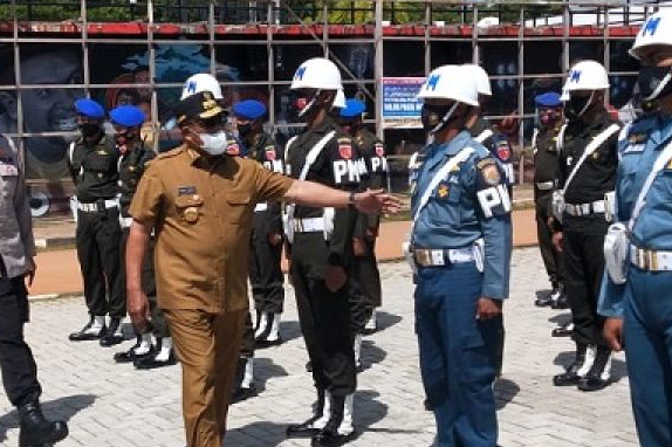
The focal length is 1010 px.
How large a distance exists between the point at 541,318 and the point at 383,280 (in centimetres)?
279

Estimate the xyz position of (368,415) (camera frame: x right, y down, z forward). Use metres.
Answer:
(0.20, 1.25, 6.64)

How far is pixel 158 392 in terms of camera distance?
733 centimetres

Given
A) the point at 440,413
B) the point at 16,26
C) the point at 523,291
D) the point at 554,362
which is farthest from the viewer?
the point at 16,26

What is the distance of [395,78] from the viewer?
18.8 m

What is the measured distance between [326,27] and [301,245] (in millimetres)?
12304

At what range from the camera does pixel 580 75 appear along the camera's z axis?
7.39 m

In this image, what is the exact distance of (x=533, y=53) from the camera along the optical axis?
21.5 metres

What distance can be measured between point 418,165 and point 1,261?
7.98 ft

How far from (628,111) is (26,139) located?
1117cm

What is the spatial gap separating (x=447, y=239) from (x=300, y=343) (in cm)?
413

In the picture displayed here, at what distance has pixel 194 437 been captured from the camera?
4997mm

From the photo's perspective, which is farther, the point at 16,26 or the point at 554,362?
the point at 16,26

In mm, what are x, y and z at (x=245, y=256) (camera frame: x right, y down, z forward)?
(-463, 169, 5126)

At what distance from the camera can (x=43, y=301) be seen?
10.8 meters

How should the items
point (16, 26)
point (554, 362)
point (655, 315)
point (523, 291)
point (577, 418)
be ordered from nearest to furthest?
point (655, 315) < point (577, 418) < point (554, 362) < point (523, 291) < point (16, 26)

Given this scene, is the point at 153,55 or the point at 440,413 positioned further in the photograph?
the point at 153,55

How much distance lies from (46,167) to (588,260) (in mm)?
10794

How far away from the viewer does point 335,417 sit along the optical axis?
6054 mm

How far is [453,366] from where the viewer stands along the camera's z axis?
4974 mm

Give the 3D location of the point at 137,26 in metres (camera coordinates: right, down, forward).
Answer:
(-3.26, -3.25, 16.37)

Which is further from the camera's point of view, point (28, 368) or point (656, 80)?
point (28, 368)

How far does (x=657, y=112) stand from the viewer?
4.12 metres
